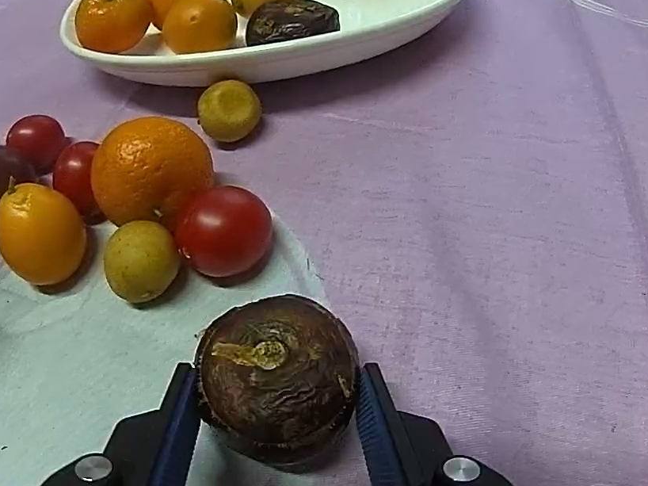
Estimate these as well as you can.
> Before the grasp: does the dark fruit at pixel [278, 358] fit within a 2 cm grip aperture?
no
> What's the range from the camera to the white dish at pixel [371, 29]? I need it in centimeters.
Looks like 18.2 cm.
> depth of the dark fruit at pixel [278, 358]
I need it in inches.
4.4 in from the camera.
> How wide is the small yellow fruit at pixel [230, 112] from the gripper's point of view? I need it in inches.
Approximately 1.0 in.
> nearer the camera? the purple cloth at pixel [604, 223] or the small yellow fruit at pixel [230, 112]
That's the purple cloth.
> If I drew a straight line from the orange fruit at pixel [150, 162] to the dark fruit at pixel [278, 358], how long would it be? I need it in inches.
It comes to 3.2 in.
